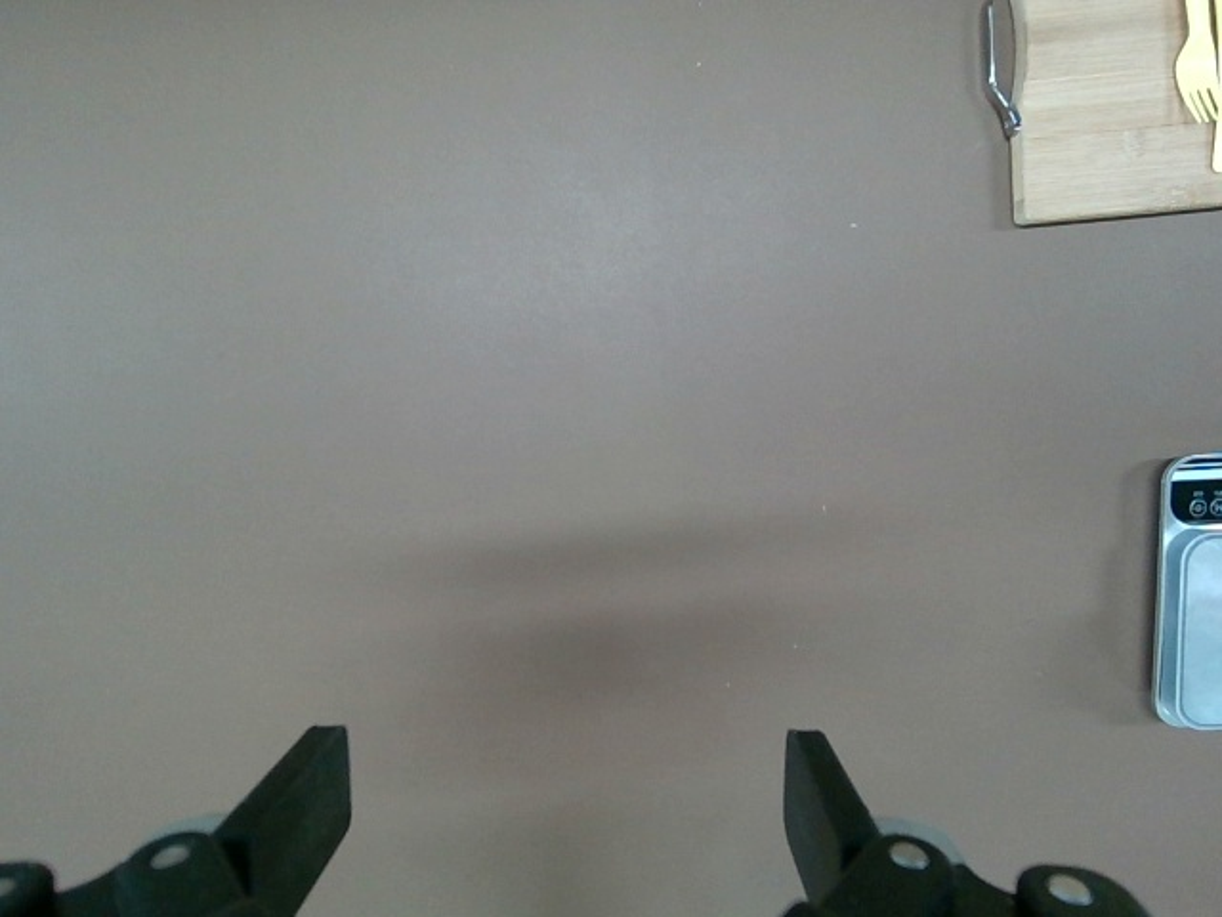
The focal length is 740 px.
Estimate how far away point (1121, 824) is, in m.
0.571
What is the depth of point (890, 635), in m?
0.553
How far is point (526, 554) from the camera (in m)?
0.545
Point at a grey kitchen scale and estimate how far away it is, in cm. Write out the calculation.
Location: (1190, 516)
Edge pixels: (1187, 457), (1187, 726)
Span in the image = 726 - 457 = 269 px
Real span ~ 19.4 cm
Depth = focal length * real span / span in the image = 740 * 19.4 / 269 = 53.4 cm
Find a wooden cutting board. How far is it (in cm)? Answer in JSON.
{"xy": [1110, 144], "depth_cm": 50.3}
